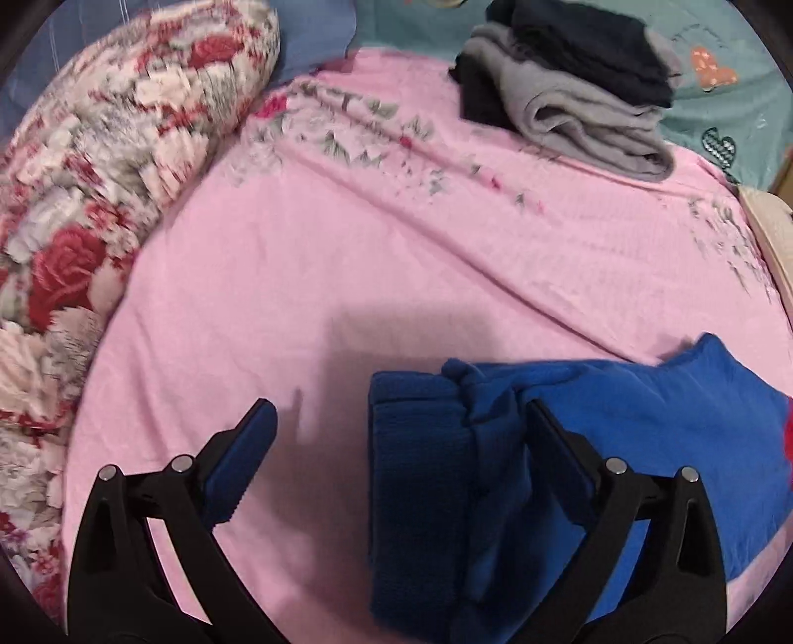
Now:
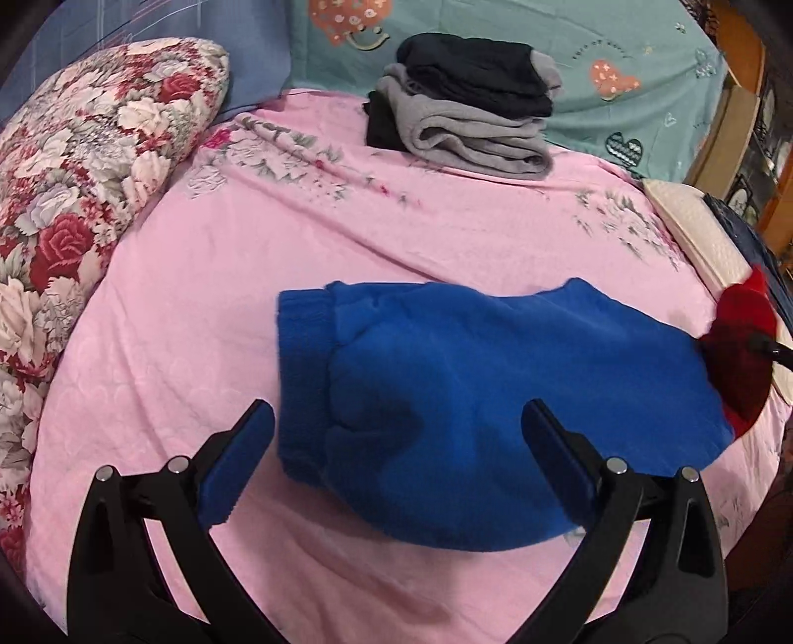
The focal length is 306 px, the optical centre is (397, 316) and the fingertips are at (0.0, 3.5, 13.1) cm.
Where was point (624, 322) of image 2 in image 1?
[746, 395]
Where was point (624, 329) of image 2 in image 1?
[745, 406]
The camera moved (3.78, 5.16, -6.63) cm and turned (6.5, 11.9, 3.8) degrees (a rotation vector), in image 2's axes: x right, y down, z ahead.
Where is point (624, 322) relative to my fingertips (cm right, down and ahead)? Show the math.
In image 1: (746, 395)
Lens distortion: too large to triangulate
Estimated depth ≈ 22.6 cm
Right of the camera ≈ 21.1 cm
Down from the camera ≈ 0.6 cm
From the fingertips = (right, down, depth) − fingertips = (21.1, 0.6, 22.6) − (0.0, 3.5, 13.1) = (21.1, -2.9, 9.5) cm
Between the fingers? no
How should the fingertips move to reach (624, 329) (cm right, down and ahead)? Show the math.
In image 1: (745, 406)
Lens distortion: too large to triangulate
Estimated depth ≈ 22.0 cm
Right of the camera ≈ 20.5 cm
Down from the camera ≈ 1.2 cm
From the fingertips = (right, down, depth) − fingertips = (20.5, 1.2, 22.0) − (0.0, 3.5, 13.1) = (20.5, -2.3, 8.9) cm
Between the fingers? no
